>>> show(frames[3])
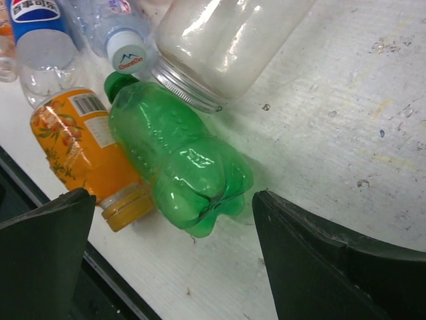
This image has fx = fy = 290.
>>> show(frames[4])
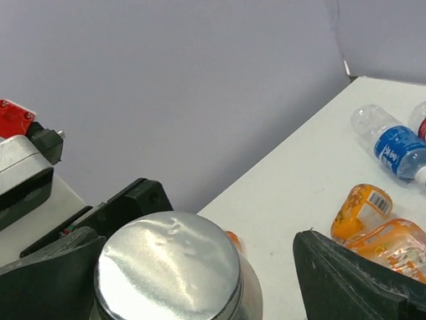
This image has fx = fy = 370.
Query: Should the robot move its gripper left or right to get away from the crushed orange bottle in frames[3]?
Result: right
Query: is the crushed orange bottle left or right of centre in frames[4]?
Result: right
